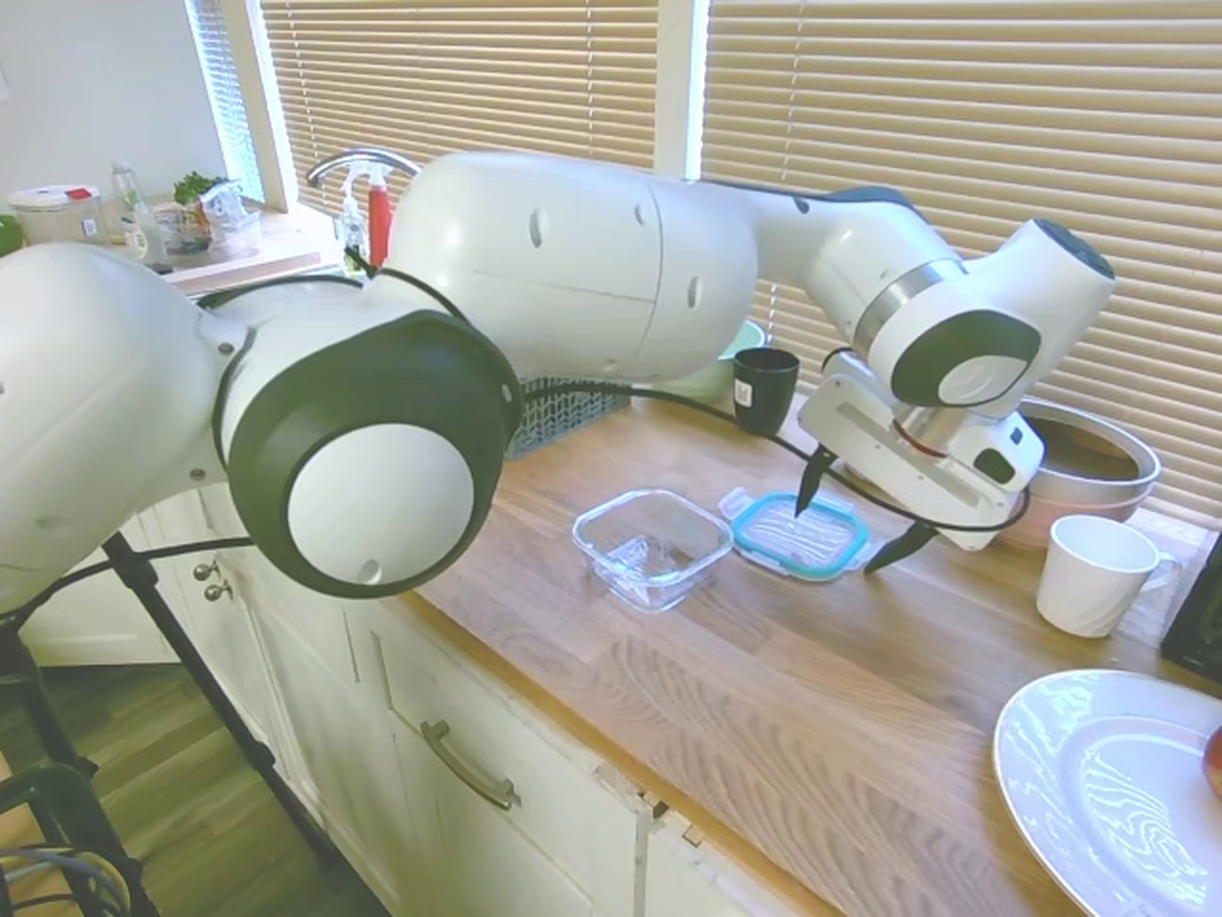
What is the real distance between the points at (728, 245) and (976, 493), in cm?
37.6
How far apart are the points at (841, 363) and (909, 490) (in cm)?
12.5
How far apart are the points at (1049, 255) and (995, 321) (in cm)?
6.5
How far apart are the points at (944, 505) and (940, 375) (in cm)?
19.4
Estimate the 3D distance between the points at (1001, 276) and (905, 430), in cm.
16.8
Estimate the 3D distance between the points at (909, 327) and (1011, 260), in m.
0.082
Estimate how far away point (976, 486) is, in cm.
60.6
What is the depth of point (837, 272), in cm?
52.8
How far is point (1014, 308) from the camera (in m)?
0.477
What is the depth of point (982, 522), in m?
0.616
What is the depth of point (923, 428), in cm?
58.9
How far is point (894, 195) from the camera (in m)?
0.539
